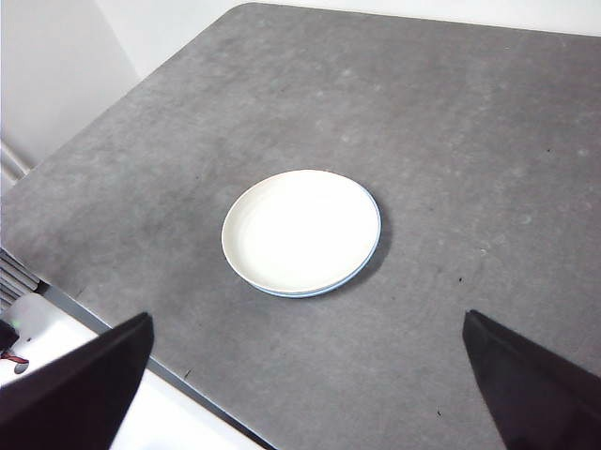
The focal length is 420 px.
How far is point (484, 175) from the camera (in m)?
0.567
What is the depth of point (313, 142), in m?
0.678
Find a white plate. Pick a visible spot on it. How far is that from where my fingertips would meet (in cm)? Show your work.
Where the fingertips would meet: pixel (311, 325), depth ≈ 12.3 cm
White plate: pixel (301, 232), depth ≈ 56.5 cm
Ahead = object depth - fingertip depth = 56.5 - 12.3 = 44.2 cm
Right of the fingertips ≈ -0.9 cm
Down from the fingertips ≈ -1.8 cm
Distance = √(ahead² + right² + down²) = √(44.2² + (-0.9)² + (-1.8)²) = 44.2 cm
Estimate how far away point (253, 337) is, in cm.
49.8
